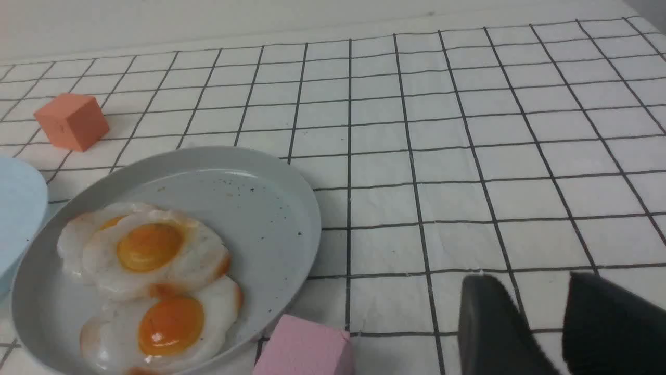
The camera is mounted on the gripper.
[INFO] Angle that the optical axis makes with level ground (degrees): 42°
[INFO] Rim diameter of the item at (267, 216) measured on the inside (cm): 17.4 cm
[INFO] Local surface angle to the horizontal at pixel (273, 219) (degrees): 1°
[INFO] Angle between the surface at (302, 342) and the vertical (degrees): 87°
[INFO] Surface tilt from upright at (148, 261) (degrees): 66°
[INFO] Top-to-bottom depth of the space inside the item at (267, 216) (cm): 1.6 cm
